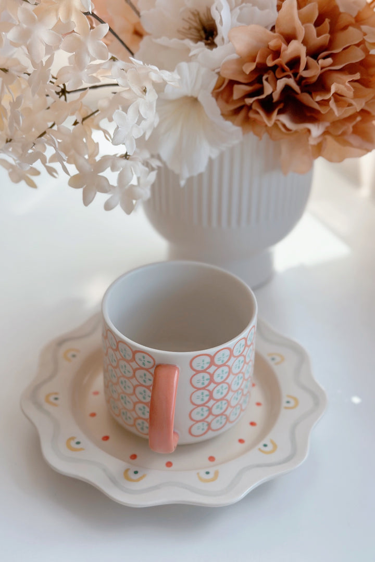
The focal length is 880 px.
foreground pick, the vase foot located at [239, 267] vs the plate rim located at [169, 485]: the plate rim
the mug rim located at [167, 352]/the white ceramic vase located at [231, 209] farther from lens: the white ceramic vase
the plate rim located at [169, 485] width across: 0.145 meters
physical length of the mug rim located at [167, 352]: 0.084 meters
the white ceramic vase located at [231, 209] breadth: 0.105 meters
